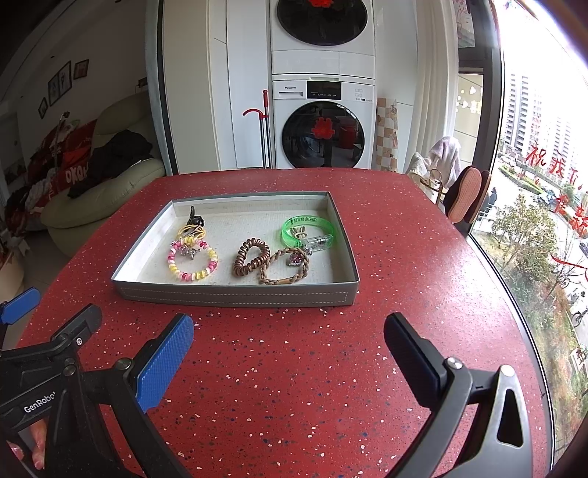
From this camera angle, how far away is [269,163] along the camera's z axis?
119.7cm

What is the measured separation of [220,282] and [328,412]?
184 millimetres

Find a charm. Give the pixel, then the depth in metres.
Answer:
[296, 260], 0.274 metres

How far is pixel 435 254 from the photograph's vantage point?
0.289 metres

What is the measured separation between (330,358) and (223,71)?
1414mm

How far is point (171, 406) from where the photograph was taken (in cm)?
14.4

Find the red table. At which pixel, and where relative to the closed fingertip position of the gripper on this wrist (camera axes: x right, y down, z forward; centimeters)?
[404, 257], offset (16.3, -2.7, 15.8)

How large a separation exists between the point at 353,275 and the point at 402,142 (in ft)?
4.624

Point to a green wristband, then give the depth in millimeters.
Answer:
[309, 230], 336 millimeters

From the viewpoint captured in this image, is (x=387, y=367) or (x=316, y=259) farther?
(x=316, y=259)

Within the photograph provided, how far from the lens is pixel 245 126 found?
1.224 m

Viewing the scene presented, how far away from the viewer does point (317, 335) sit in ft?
0.673

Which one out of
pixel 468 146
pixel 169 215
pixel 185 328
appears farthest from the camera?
pixel 468 146

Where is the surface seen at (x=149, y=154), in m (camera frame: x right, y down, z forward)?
(-0.915, -0.641, 1.198)

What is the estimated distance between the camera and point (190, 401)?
0.150 m

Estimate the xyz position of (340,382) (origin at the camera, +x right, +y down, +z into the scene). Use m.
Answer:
(0.045, 0.112, 0.166)

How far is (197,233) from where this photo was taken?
33.1 cm

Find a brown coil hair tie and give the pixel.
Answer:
[250,257]

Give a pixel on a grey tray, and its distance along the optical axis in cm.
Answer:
(235, 296), 22.0 cm

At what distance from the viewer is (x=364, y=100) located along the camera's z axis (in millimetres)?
1024

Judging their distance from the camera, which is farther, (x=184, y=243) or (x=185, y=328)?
(x=184, y=243)

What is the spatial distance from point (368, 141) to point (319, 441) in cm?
140.0

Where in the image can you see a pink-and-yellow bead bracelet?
(193, 259)
